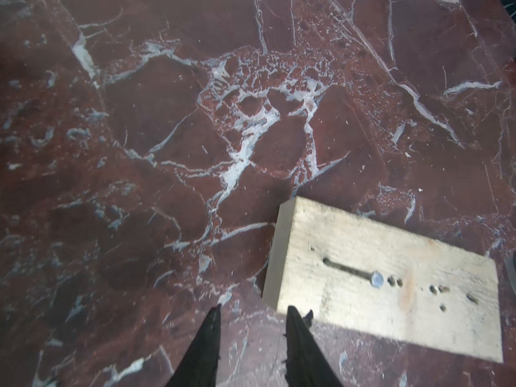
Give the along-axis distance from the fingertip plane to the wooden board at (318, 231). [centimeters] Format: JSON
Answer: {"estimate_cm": 7.4}
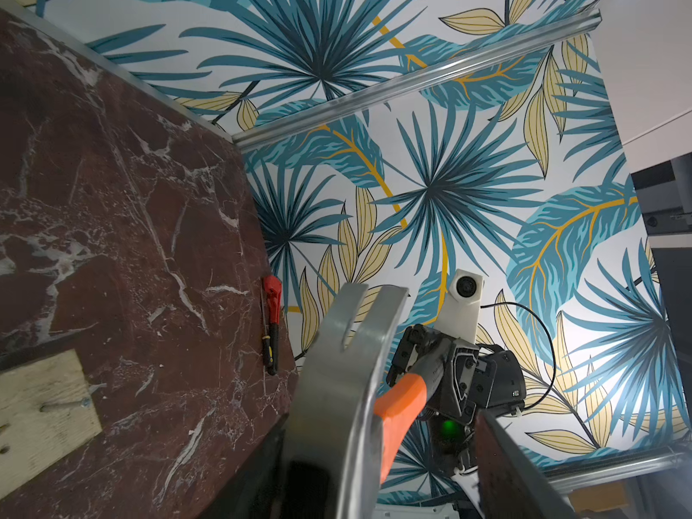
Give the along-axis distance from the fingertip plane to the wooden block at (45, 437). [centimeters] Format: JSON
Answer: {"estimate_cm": 8.8}
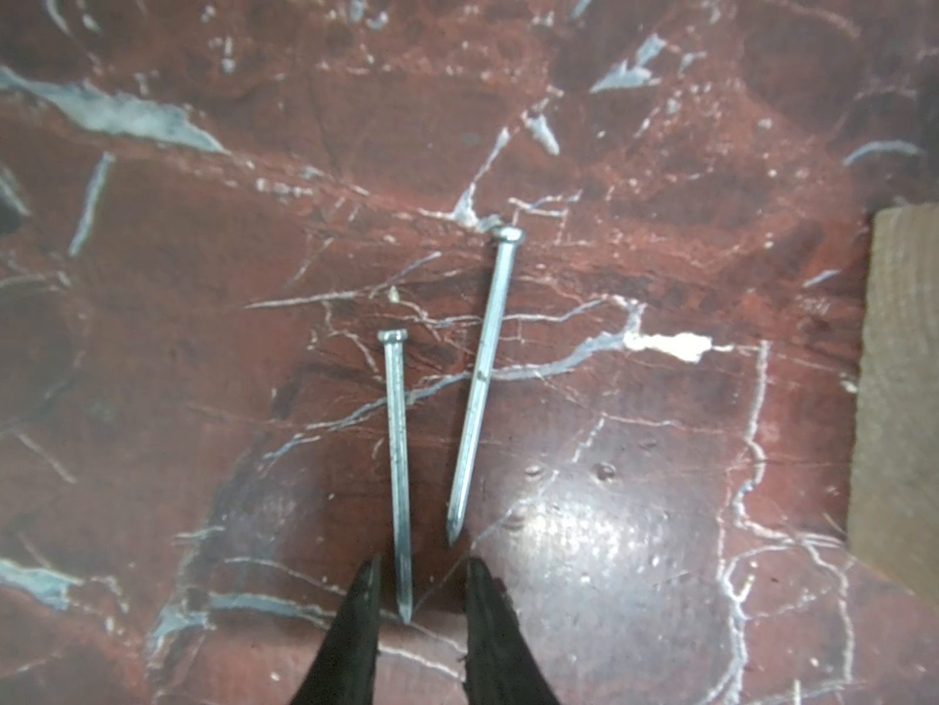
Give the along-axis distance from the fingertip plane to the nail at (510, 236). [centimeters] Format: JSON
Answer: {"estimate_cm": 2.0}
